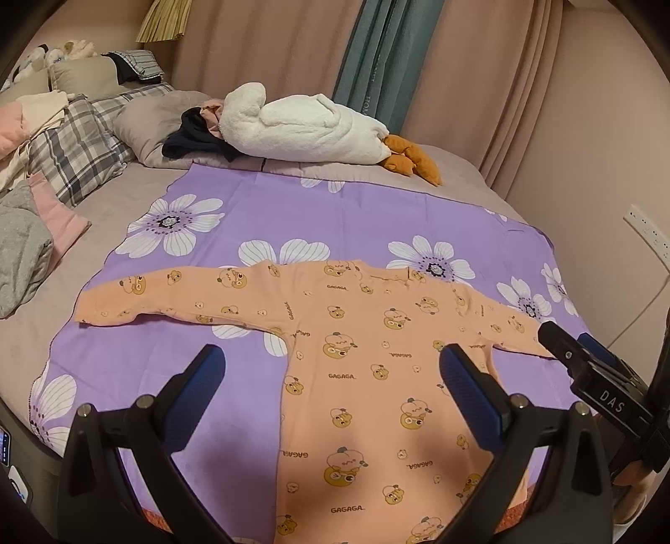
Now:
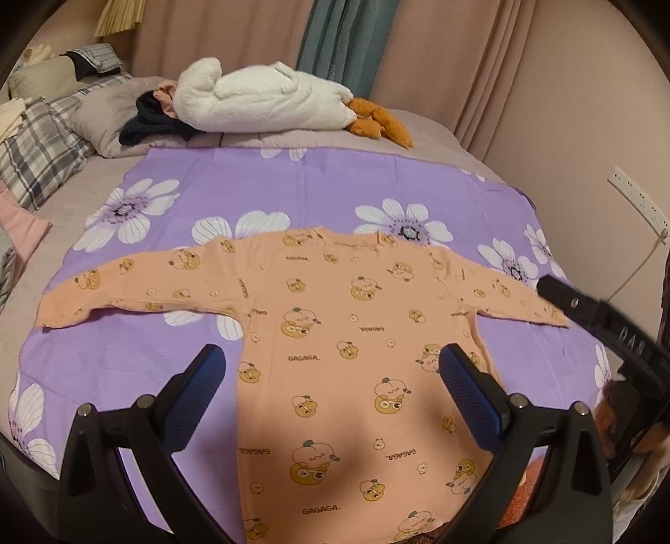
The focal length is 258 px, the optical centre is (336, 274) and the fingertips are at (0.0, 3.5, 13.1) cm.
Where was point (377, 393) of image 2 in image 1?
[402, 411]
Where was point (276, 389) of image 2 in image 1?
[317, 401]
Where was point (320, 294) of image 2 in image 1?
[357, 321]
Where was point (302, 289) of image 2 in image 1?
[342, 315]
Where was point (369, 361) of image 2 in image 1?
[397, 382]
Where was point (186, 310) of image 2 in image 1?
[234, 325]
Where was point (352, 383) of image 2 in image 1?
[382, 401]
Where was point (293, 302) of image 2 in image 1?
[333, 327]
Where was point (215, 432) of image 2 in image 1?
[260, 435]
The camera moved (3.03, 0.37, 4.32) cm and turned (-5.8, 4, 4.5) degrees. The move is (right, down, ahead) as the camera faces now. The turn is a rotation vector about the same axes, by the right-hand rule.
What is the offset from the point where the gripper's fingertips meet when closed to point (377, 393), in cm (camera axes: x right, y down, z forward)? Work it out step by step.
In image 1: (402, 411)
Lens distortion: too large to triangulate
Estimated depth ≈ 26.2 cm
Right of the camera ≈ 4.6 cm
Down from the camera ≈ 13.3 cm
Offset = (right, down, depth) − fingertips = (4.6, 13.3, 26.2) − (0.0, 3.5, 13.1) = (4.6, 9.8, 13.1) cm
Between the fingers? no
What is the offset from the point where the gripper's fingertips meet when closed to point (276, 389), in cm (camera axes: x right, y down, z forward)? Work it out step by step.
In image 1: (317, 401)
Lens distortion: too large to triangulate
Estimated depth ≈ 24.0 cm
Right of the camera ≈ -6.1 cm
Down from the camera ≈ 11.8 cm
Offset = (right, down, depth) − fingertips = (-6.1, 11.8, 24.0) − (0.0, 3.5, 13.1) = (-6.1, 8.3, 10.9) cm
Between the fingers? no
